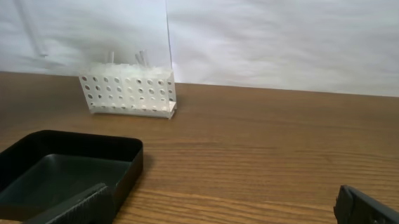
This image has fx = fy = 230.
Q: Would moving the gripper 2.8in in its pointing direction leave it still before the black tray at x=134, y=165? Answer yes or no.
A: Yes.
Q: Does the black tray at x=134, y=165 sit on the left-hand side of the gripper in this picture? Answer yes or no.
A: Yes.
